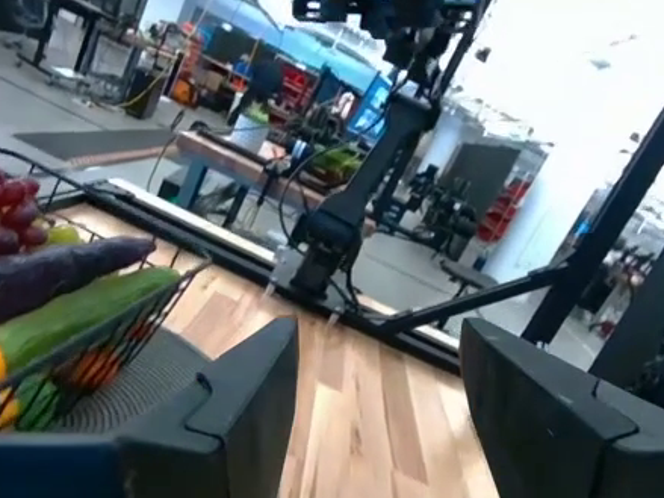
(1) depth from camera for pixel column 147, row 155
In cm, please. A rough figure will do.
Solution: 438 cm
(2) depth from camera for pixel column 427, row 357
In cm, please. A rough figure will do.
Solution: 77 cm
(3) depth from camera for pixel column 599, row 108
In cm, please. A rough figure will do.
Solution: 453 cm
